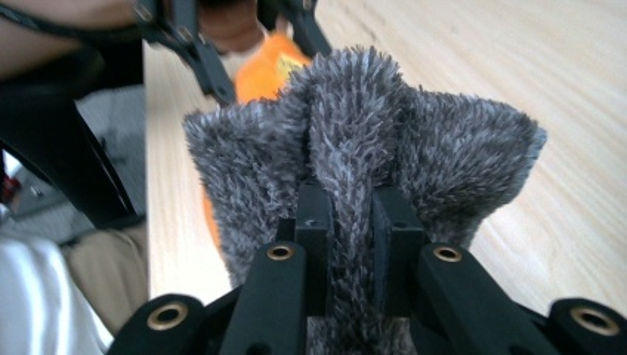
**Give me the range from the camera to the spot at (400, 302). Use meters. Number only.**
0.077

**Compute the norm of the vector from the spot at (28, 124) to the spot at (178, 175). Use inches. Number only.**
8.3

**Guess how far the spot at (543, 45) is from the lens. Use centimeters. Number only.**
31.4

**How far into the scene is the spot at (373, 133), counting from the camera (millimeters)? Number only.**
83

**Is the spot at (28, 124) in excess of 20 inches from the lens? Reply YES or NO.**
NO

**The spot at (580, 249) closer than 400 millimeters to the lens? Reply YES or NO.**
YES

